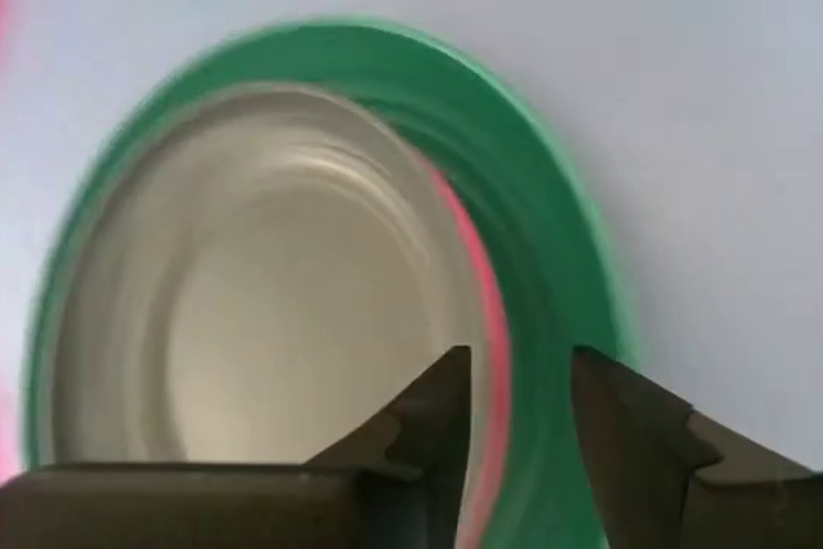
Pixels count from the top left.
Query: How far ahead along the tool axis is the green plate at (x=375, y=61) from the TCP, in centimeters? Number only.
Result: 8.0
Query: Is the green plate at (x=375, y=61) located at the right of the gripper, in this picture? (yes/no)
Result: No
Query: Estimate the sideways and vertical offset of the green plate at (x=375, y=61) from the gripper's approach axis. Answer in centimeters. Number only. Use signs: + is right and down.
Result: (-4.3, -6.7)
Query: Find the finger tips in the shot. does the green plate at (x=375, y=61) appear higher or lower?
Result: Higher
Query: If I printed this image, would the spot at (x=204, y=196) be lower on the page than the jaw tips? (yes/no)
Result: No
